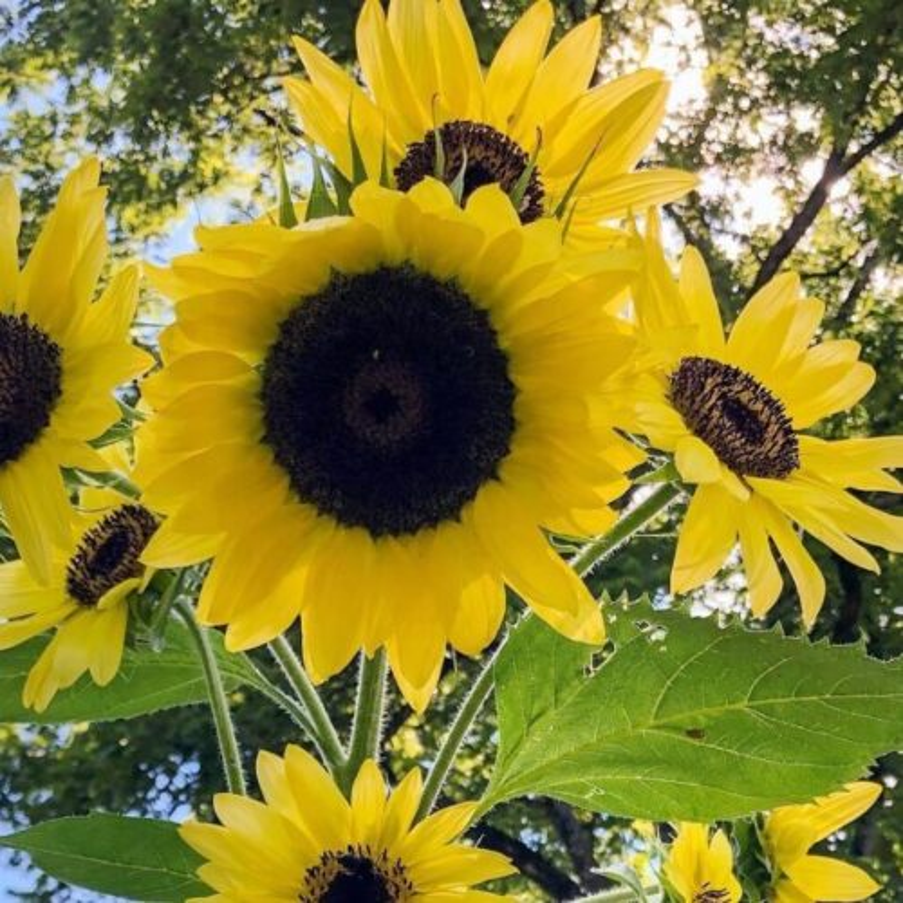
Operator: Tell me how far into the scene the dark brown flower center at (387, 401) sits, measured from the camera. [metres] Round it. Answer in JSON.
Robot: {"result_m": 0.73}
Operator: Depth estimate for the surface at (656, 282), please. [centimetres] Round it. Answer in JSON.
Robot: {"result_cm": 75}
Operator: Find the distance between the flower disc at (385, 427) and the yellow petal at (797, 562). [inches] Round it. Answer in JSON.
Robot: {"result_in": 6}
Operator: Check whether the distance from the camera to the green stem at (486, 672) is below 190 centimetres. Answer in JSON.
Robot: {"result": true}
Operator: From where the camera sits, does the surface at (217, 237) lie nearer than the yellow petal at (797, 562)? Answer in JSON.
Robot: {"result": true}
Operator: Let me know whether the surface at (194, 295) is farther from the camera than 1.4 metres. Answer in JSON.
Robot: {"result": false}
